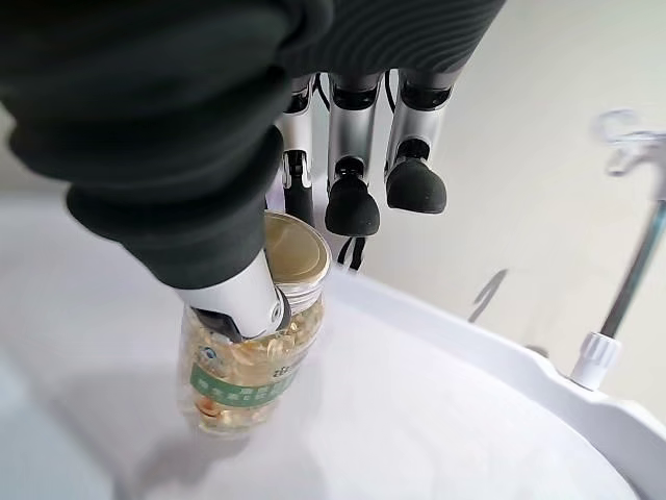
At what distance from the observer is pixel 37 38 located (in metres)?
0.035

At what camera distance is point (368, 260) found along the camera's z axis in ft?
2.263

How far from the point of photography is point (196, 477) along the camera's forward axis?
148mm

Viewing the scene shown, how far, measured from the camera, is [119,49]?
36mm

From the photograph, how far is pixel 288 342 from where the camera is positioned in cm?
11.9

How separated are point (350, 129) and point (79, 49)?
103 mm

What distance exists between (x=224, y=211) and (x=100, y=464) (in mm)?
150

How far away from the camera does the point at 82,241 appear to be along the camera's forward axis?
328 millimetres

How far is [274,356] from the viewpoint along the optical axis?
119 millimetres

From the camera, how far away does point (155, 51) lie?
0.037m

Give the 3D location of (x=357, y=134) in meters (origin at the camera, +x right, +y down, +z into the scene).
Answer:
(0.012, -0.048, 0.130)

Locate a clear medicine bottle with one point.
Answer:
(250, 366)

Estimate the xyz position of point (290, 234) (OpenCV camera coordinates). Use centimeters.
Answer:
(-1.4, -0.7, 12.2)
